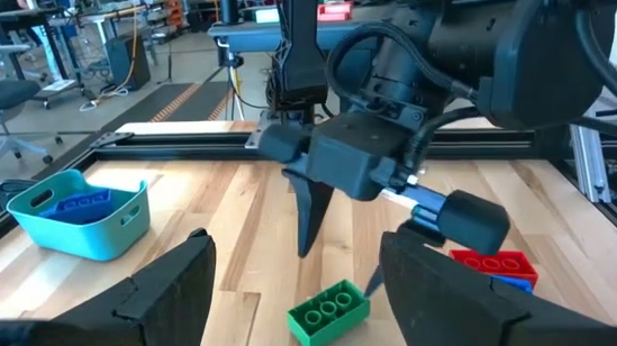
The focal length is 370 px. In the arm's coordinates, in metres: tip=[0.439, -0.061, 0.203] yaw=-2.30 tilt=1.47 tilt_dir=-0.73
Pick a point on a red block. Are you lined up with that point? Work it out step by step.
Red block: pixel (508, 264)
Where the gripper would land if lowered vertically: below the image
Offset right in the image ~ 0.201 m
Offset up in the image ~ 0.169 m
Image right, in the arm's axes = (cos(yaw), sin(yaw)) = (cos(-2.30), sin(-2.30)) = (-0.666, -0.746)
Image up, in the arm's axes = (-sin(yaw), cos(yaw)) = (0.746, -0.666)
Move = offset right * image right + offset up * image up = 0.201 * (-0.666, -0.746) + 0.169 * (0.746, -0.666) = (-0.008, -0.263) m
Goal = tip + move = (0.439, -0.061) + (-0.008, -0.263) = (0.431, -0.324) m
Length of the move = sqrt((-0.008)**2 + (-0.263)**2) = 0.263 m
Lined up (within 0.02 m)? 0.263 >= 0.02, so no
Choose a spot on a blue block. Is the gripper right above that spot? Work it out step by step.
Blue block: pixel (84, 208)
Where the gripper would land if lowered vertically: below the image
Offset right in the image ~ -0.234 m
Offset up in the image ~ 0.287 m
Image right, in the arm's axes = (cos(yaw), sin(yaw)) = (cos(-2.30), sin(-2.30)) = (-0.666, -0.746)
Image up, in the arm's axes = (-sin(yaw), cos(yaw)) = (0.746, -0.666)
Move = offset right * image right + offset up * image up = -0.234 * (-0.666, -0.746) + 0.287 * (0.746, -0.666) = (0.370, -0.017) m
Goal = tip + move = (0.439, -0.061) + (0.370, -0.017) = (0.809, -0.078) m
Length of the move = sqrt(0.370**2 + (-0.017)**2) = 0.370 m
Lined up (within 0.02 m)? 0.370 >= 0.02, so no
